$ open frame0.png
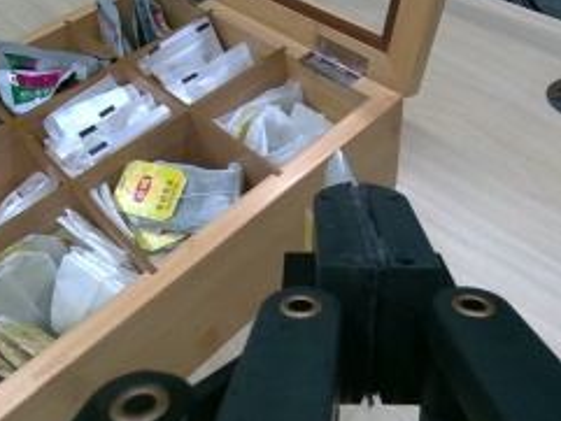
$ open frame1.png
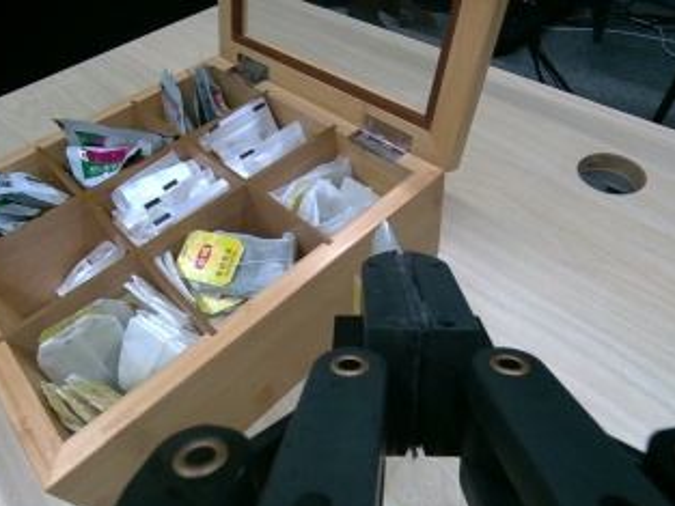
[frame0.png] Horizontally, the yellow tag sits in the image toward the left.
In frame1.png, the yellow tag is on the left.
